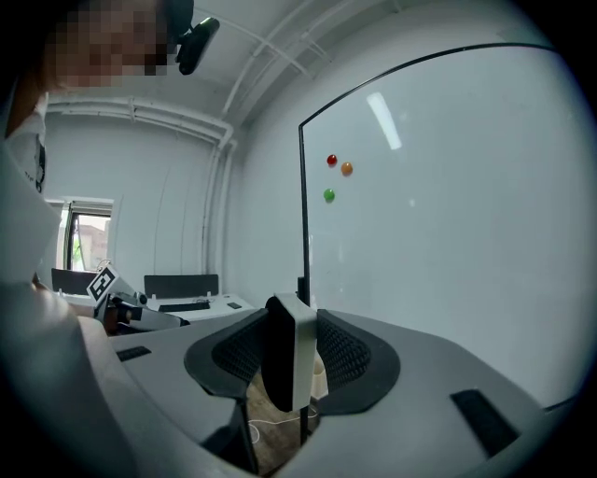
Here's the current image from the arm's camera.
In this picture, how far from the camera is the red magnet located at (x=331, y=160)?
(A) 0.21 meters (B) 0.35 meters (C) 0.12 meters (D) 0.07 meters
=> B
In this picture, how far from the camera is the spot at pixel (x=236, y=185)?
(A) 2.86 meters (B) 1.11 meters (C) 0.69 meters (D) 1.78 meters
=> D
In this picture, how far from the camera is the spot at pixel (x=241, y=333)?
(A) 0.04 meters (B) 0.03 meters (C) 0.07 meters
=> C
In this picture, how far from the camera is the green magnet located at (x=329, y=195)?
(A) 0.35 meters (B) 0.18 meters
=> A
